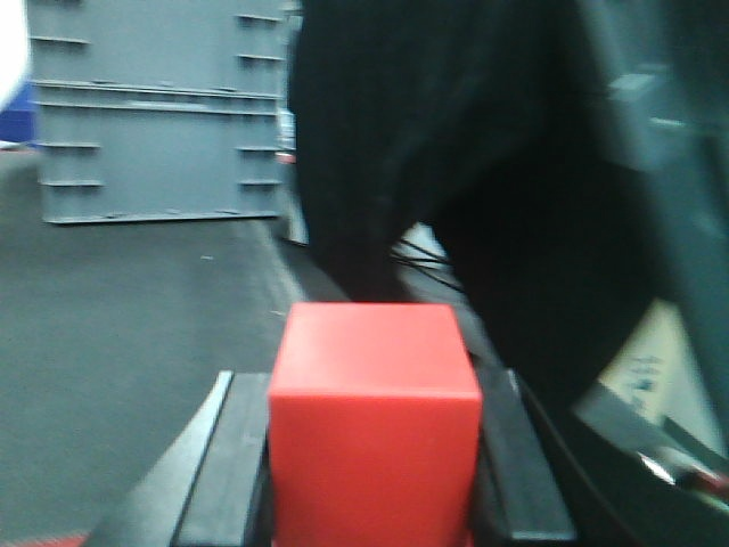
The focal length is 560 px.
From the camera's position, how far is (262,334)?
70.1 centimetres

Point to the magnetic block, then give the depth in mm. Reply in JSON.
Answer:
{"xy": [374, 427], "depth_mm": 82}

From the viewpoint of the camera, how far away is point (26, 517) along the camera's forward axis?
40.6 cm

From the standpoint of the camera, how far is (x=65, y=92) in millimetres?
933

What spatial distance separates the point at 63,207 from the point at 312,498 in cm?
113.1

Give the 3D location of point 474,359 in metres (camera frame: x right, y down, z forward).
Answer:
(0.137, 0.130, 0.701)

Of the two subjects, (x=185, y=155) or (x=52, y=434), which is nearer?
(x=52, y=434)

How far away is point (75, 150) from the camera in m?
1.00

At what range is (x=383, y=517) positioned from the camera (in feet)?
0.28

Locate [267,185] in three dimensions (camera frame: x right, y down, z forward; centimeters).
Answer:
(-16.6, -11.9, 96.5)

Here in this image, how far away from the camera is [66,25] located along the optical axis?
36.71 inches

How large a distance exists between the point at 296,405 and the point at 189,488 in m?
0.02

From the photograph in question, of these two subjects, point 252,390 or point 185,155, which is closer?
point 252,390

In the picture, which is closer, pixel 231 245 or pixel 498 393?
pixel 498 393

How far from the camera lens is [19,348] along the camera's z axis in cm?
62.0

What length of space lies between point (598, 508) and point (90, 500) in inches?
17.72

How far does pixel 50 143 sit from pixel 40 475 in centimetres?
78.0

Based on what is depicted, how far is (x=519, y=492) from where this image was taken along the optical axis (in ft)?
0.27
